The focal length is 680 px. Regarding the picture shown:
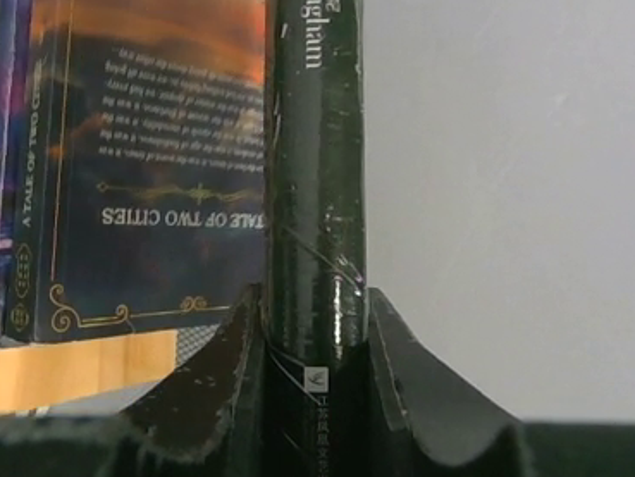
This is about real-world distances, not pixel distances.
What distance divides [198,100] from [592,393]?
0.860 ft

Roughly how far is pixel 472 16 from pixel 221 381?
0.479 m

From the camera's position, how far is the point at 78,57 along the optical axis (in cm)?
23.7

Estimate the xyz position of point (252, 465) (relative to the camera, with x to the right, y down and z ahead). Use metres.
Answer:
(-0.008, 0.026, 0.080)

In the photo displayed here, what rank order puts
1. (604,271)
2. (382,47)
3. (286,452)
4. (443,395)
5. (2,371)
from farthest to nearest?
(382,47) → (604,271) → (2,371) → (286,452) → (443,395)

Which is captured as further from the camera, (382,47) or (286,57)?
(382,47)

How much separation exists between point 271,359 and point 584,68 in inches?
16.12

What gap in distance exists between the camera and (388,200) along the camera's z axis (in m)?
0.484

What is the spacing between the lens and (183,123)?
0.274 metres

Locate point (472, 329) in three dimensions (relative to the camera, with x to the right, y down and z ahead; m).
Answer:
(0.095, 0.056, 0.421)

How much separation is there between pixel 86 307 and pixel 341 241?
16.8 centimetres

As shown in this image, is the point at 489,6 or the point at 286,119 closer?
the point at 286,119

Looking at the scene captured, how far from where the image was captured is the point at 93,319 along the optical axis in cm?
25.3

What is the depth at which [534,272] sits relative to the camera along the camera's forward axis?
1.355 ft

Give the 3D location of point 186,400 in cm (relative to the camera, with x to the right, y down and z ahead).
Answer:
(-1.4, 1.8, 7.6)

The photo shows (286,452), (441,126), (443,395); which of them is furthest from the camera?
(441,126)

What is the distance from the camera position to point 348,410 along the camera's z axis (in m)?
0.102

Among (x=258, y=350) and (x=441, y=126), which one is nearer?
(x=258, y=350)

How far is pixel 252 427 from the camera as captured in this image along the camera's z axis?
0.079 m

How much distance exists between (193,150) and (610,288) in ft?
0.831

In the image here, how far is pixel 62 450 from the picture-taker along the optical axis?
34 mm

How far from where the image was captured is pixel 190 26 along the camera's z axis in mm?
272

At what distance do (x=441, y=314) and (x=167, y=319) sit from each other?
0.209 metres
